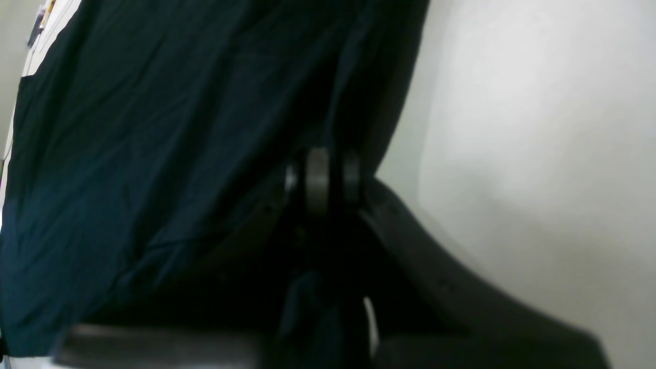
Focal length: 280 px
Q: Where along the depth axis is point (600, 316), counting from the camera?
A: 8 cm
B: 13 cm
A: A
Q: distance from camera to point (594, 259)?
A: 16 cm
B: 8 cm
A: B
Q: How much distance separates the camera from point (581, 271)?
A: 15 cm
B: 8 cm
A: B
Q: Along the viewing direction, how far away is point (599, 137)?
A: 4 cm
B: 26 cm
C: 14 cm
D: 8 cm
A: D
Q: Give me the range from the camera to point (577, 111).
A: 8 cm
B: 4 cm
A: A
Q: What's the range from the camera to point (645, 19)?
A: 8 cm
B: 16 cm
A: A
